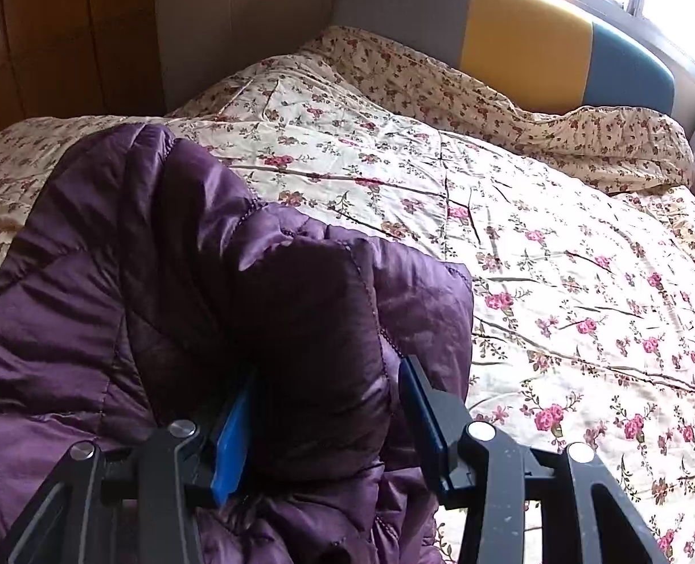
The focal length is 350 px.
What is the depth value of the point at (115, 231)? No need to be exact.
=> 12 cm or so.
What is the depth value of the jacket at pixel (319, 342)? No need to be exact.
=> 9 cm or so.
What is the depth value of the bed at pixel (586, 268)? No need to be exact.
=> 33 cm or so.
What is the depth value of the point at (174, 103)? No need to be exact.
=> 111 cm or so.
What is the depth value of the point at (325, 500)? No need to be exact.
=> 9 cm or so.
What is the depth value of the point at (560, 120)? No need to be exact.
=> 75 cm or so.
